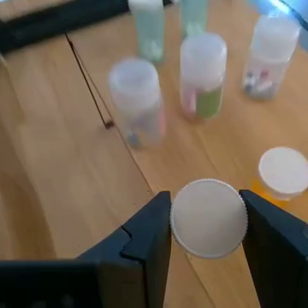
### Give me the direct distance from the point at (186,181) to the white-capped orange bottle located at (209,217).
about 11.0 cm

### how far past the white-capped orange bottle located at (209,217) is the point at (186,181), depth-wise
about 11.0 cm

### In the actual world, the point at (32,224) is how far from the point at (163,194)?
about 29.5 cm

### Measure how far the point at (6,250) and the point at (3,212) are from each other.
about 4.8 cm

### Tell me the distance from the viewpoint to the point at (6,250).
about 33.4 cm

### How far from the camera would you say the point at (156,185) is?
about 20.0 cm

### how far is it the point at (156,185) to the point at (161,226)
about 12.3 cm

